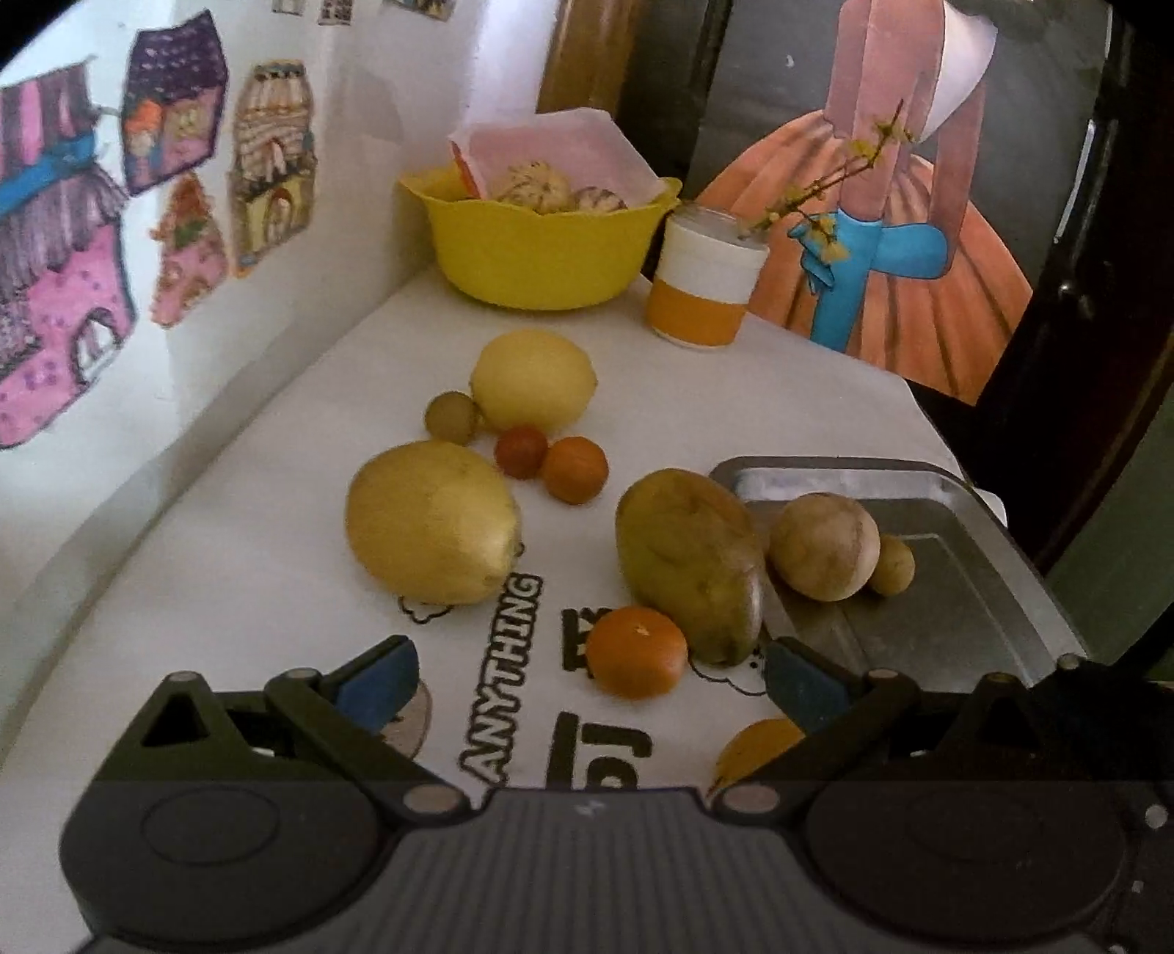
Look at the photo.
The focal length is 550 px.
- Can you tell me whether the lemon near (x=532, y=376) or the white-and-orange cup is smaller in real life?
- the lemon
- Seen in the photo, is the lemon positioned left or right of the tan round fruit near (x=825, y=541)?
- left
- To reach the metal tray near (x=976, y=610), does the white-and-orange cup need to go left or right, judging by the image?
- right
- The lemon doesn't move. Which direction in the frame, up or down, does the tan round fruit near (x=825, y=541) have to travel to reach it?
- up
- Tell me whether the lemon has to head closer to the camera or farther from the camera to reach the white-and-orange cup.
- farther
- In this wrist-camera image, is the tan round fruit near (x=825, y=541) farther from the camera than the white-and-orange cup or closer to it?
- closer
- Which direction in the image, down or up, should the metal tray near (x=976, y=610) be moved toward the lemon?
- up
